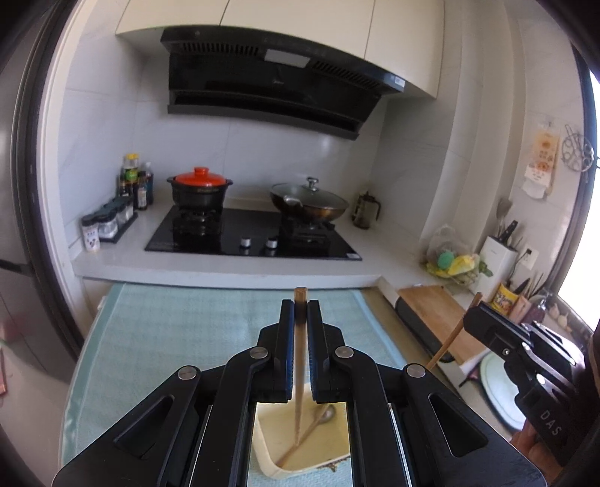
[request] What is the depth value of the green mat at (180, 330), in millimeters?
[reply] 457 mm
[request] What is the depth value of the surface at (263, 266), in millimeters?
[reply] 671 mm
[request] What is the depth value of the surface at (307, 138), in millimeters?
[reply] 1029 mm
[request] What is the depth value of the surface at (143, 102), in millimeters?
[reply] 716 mm
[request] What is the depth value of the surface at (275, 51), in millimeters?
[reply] 553 mm
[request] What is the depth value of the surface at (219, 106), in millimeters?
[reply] 777 mm
